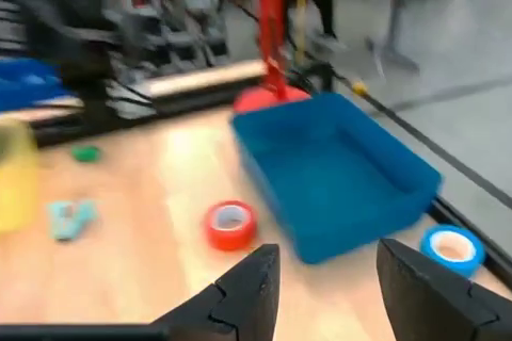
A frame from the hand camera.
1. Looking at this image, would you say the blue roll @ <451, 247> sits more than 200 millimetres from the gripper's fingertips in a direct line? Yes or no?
yes
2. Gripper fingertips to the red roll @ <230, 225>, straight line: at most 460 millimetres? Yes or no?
yes
